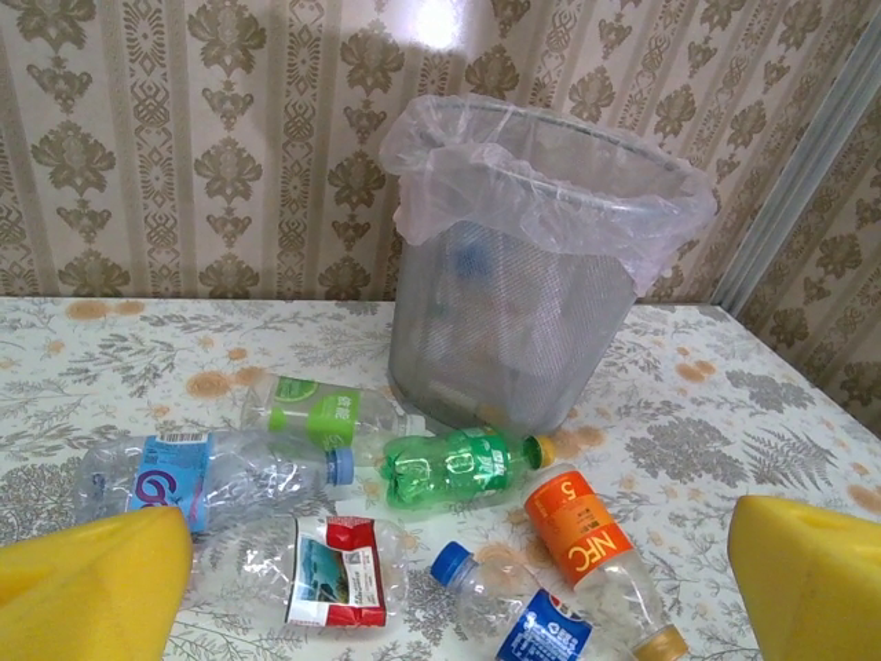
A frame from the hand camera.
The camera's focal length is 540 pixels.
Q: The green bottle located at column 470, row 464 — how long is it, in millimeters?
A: 157
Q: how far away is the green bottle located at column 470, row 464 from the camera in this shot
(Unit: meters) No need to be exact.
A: 0.45
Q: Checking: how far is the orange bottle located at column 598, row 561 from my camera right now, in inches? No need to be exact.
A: 16
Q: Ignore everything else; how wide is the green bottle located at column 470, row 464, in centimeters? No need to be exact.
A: 6
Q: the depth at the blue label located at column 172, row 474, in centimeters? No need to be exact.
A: 39
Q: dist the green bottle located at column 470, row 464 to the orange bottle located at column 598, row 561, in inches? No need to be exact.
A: 5
